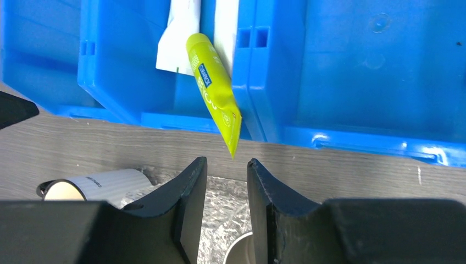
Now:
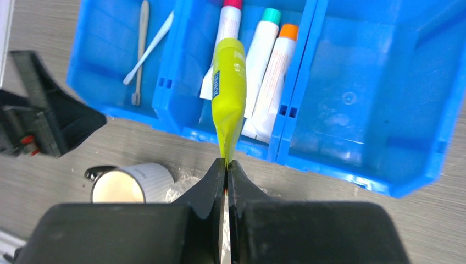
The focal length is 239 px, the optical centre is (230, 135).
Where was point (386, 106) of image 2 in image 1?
[454, 18]
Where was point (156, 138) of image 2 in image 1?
[131, 138]
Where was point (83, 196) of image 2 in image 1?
hidden
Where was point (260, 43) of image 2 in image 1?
out of view
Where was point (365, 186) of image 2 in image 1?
[435, 159]
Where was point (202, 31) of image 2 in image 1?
out of view
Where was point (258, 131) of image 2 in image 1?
hidden
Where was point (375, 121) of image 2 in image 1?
[435, 48]
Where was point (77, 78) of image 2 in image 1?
[12, 74]
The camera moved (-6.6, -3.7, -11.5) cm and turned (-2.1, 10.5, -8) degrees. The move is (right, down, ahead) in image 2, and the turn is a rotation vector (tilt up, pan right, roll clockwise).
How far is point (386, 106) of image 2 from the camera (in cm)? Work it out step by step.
Same point in image 1: (454, 18)
Lens distortion: small
Without the rotation = (454, 18) rotated by (2.1, -10.5, 8) degrees = (398, 50)
Disparity in y = 50 − 106 = -56 px
Pixels from centre = 50 − 135 = -85 px
Depth = (focal length × move down − pixels from centre × move ahead) / disparity = (239 × (-3.7) − (-85) × (-11.5)) / (-56) = (-884.3 − 977.5) / (-56) = -1861.8 / (-56) = 33.2 cm
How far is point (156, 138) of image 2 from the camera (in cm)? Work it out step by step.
Same point in image 1: (131, 138)
Lens distortion: small
Without the rotation = (131, 138) rotated by (2.1, -10.5, 8) degrees = (76, 111)
Disparity in x = 76 − 156 = -80 px
Pixels from centre = 76 − 230 = -154 px
Depth = (focal length × move right − pixels from centre × move ahead) / disparity = (239 × (-6.6) − (-154) × (-11.5)) / (-80) = (-1577.4 − 1771) / (-80) = -3348.4 / (-80) = 41.9 cm
